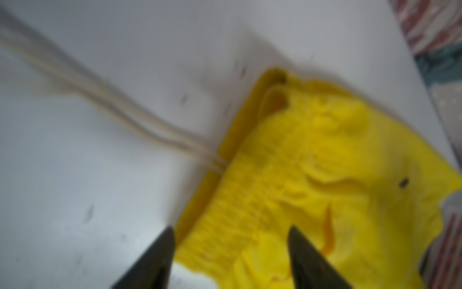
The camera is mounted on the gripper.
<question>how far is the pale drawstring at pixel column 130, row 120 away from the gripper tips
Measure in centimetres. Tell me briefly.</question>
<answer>10.3 centimeters in a straight line.</answer>
